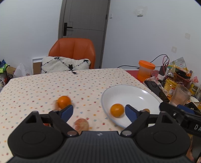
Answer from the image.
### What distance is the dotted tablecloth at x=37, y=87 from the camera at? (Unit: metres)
Roughly 0.330 metres.

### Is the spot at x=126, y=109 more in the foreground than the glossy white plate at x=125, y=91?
Yes.

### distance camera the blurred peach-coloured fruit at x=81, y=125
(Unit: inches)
Roughly 8.0 inches.

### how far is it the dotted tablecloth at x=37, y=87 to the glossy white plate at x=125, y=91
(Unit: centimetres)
Roughly 35.8 centimetres.

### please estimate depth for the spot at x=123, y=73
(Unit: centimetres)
Roughly 56.9 centimetres.

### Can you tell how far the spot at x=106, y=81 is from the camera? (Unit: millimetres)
Roughly 441 millimetres.

